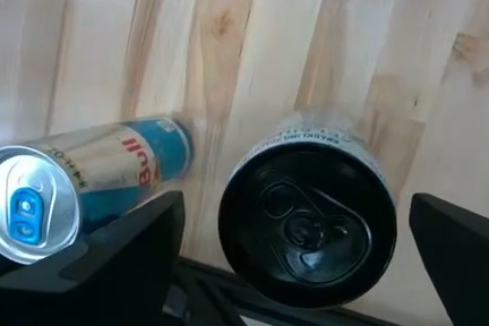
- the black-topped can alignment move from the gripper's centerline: Right 0.3cm, then down 0.6cm.
